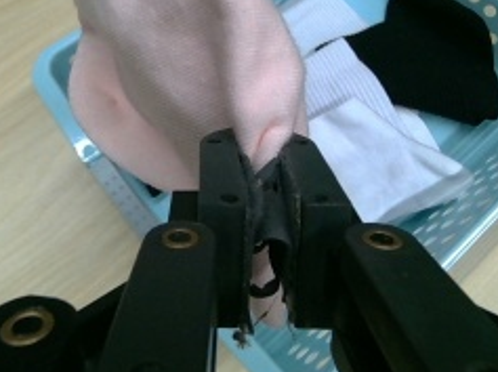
Input: Width across the black cloth at (425, 51), please. [millimeters] Leave out the unit.
Output: 115
Input: For this image, determine the depth of the black cloth at (425, 51). [millimeters] Leave out the unit.
Output: 326
